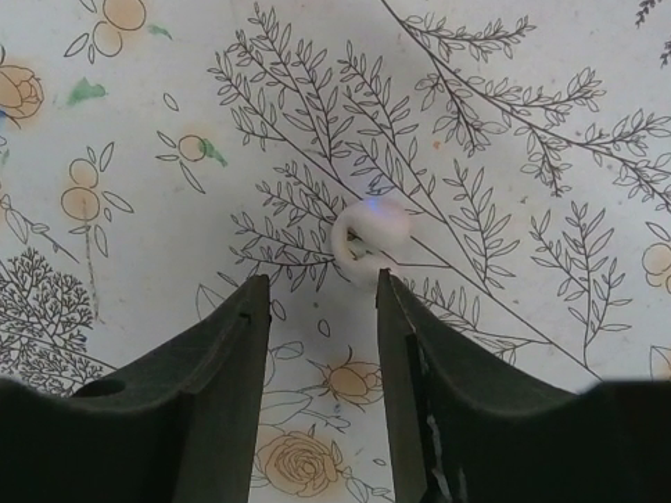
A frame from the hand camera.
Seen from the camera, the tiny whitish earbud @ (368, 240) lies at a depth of 162 mm.
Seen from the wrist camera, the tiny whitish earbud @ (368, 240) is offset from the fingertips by 13 mm right.
